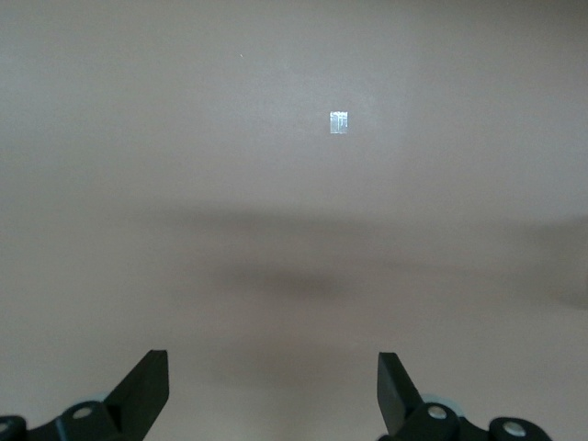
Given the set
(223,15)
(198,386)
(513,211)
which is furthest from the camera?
(198,386)

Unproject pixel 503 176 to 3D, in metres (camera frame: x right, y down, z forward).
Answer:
(0.301, -0.069, 0.514)

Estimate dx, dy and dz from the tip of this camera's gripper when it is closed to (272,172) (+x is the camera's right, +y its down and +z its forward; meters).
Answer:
(-0.025, -0.138, 0.352)

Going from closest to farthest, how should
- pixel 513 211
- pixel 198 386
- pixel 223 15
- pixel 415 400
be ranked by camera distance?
1. pixel 415 400
2. pixel 223 15
3. pixel 513 211
4. pixel 198 386

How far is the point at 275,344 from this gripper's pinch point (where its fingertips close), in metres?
0.433

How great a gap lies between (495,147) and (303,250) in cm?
31.4

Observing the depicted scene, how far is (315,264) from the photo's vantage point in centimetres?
54.6

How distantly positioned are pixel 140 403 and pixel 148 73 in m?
0.478

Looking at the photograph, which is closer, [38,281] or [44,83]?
[44,83]

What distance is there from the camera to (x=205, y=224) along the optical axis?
53.4 cm

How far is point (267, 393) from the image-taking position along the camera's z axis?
0.596 m

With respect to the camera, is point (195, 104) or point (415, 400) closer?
point (415, 400)

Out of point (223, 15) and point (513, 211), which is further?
point (513, 211)

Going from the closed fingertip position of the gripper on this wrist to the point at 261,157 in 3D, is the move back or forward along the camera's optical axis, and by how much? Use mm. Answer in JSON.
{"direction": "forward", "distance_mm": 347}

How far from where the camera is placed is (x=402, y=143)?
505mm

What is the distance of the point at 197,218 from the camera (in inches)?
20.94

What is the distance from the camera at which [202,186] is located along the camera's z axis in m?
0.522

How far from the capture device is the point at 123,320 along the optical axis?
57.0 cm

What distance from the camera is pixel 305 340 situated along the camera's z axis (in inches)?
22.56

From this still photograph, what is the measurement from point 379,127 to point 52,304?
576 millimetres

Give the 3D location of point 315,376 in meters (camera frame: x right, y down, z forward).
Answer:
(0.031, 0.251, 0.587)

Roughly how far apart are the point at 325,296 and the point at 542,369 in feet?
1.246

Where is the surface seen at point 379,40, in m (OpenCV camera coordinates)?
(0.112, -0.247, 0.476)

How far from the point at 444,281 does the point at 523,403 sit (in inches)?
10.42

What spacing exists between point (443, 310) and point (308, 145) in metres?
0.333

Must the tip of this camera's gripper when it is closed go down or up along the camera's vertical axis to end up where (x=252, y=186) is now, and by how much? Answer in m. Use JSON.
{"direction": "up", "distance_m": 0.117}

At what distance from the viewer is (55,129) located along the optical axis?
505 mm
